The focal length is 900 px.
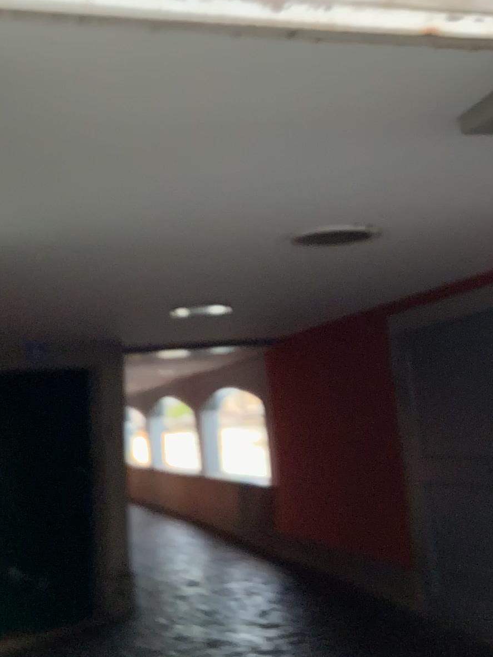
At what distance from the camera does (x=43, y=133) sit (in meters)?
2.13

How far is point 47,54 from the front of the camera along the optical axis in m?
1.67

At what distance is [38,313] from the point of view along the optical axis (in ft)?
16.5

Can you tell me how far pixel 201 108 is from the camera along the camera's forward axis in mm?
2008

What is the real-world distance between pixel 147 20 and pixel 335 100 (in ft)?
1.92

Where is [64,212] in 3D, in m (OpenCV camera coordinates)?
(-0.60, -0.38, 2.96)

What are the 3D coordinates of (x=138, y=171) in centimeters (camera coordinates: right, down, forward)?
(-30, -44, 249)

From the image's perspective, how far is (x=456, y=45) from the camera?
67.8 inches

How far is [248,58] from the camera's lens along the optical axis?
1.74 metres

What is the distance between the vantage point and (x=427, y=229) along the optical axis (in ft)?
11.9

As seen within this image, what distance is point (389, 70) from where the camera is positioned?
1838mm

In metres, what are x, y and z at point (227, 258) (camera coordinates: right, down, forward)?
(-0.09, -0.31, 4.03)

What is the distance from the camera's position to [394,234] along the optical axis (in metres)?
3.67
